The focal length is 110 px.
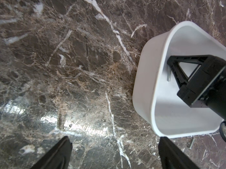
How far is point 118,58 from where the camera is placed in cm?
18.1

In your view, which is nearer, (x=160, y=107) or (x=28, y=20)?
(x=28, y=20)

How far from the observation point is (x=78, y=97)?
0.537ft

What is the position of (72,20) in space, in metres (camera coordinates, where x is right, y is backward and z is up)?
(-0.053, -0.143, 0.080)

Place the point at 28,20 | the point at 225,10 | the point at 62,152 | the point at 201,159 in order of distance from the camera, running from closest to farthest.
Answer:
the point at 62,152, the point at 28,20, the point at 225,10, the point at 201,159

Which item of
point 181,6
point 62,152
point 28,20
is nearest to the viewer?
point 62,152

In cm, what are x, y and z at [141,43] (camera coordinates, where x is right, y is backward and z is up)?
(5.1, -19.5, 7.1)

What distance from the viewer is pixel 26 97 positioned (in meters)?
0.137

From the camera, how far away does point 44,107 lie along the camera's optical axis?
0.147 metres

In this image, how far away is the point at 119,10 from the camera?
0.168m

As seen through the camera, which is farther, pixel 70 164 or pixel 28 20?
pixel 70 164

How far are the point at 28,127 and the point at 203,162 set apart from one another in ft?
1.829

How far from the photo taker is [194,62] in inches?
6.59

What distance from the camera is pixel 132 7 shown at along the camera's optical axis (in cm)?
17.6

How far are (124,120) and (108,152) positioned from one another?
6.1cm

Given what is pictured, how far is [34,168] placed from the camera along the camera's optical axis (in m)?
0.058

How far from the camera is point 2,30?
0.117 m

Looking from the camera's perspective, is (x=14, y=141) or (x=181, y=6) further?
(x=181, y=6)

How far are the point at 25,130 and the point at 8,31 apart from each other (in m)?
0.112

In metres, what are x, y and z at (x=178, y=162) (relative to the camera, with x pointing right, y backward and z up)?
(0.044, -0.074, -0.049)

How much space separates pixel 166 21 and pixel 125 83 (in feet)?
0.480

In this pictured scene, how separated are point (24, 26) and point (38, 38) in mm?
17

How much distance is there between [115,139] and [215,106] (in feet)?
0.524
